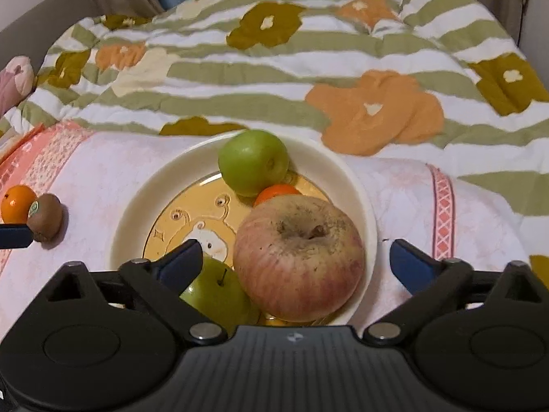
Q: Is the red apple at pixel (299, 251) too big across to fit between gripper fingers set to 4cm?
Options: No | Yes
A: Yes
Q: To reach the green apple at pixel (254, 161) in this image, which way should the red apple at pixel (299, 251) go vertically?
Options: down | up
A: up
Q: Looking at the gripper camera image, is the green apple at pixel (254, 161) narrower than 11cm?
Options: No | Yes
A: Yes
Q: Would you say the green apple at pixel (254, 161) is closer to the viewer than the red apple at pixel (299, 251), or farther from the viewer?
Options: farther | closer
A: farther
